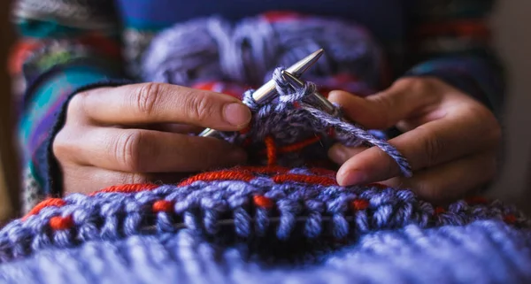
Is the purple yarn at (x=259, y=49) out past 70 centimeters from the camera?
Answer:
No.
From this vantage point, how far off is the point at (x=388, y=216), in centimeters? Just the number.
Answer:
31.8
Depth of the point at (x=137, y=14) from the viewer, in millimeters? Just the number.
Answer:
486
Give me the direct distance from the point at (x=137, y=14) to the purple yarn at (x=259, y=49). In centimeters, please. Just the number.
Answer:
11.0
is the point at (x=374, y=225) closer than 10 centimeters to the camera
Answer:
No.
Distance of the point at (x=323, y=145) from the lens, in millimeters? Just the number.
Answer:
368
